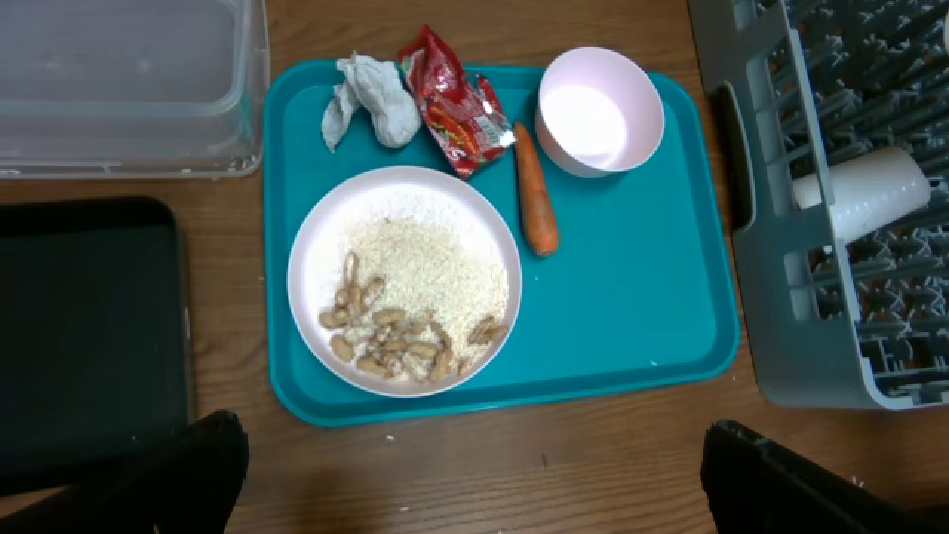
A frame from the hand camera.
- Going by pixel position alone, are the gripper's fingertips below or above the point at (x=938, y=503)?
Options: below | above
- above
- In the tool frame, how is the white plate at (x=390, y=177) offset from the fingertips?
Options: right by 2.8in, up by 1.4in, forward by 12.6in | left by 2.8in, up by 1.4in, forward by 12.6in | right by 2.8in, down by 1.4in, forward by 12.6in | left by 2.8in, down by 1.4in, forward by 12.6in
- left by 2.8in, down by 1.4in, forward by 12.6in
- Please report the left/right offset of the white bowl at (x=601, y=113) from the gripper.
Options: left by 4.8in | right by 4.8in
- right by 4.8in
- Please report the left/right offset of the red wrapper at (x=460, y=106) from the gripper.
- Left by 0.6in.
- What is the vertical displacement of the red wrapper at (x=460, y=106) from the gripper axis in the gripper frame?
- Up by 0.5in.
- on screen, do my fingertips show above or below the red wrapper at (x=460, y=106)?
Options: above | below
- below
